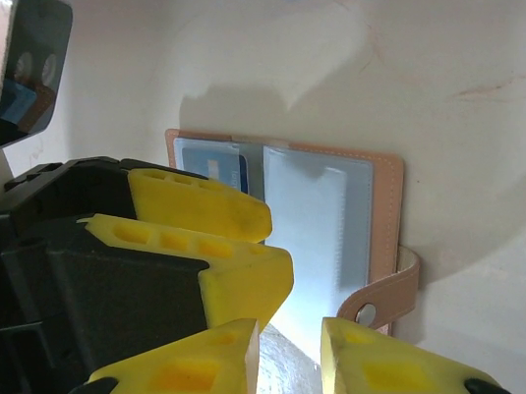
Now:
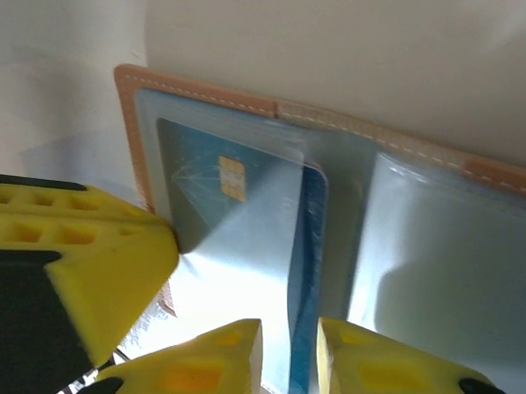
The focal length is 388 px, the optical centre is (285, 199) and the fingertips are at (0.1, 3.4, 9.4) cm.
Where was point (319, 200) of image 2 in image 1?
[247, 172]
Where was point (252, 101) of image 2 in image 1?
[222, 136]
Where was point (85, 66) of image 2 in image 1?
[150, 132]
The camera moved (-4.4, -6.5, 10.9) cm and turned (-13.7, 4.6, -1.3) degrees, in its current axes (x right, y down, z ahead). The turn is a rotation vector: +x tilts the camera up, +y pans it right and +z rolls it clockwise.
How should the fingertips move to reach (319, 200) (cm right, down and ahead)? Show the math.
In image 1: (247, 172)
Lens distortion: small
Corrected for the turn = (247, 172) rotated by (13.7, -4.6, 1.3) degrees = (214, 73)
Disparity in y = 73 − 200 = -127 px
Pixels from centre = 73 − 199 = -126 px
Depth = (focal length × move down − pixels from centre × move ahead) / disparity = (388 × (-6.5) − (-126) × 10.9) / (-127) = (-2522 − (-1373.4)) / (-127) = -1148.6 / (-127) = 9.0 cm
Right of the camera = (x − centre x) × depth / focal length = (319 − 285) × 9.0 / 388 = 0.8 cm
Down from the camera = (y − centre y) × depth / focal length = (200 − 199) × 9.0 / 388 = 0.0 cm
From the fingertips = (right, down, depth) − fingertips = (0.8, 0.0, 9.0) − (0.1, 3.4, 9.4) = (0.7, -3.4, -0.4) cm
Between the fingers? no
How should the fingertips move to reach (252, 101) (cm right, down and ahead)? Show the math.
In image 1: (222, 136)
Lens distortion: small
Corrected for the turn = (222, 136) rotated by (13.7, -4.6, 1.3) degrees = (186, 31)
Disparity in y = 31 − 101 = -70 px
Pixels from centre = 31 − 199 = -168 px
Depth = (focal length × move down − pixels from centre × move ahead) / disparity = (388 × (-6.5) − (-168) × 10.9) / (-70) = (-2522 − (-1831.2)) / (-70) = -690.8 / (-70) = 9.9 cm
Right of the camera = (x − centre x) × depth / focal length = (252 − 285) × 9.9 / 388 = -0.8 cm
Down from the camera = (y − centre y) × depth / focal length = (101 − 199) × 9.9 / 388 = -2.5 cm
From the fingertips = (right, down, depth) − fingertips = (-0.8, -2.5, 9.9) − (0.1, 3.4, 9.4) = (-0.9, -5.9, 0.5) cm
Between the fingers? no
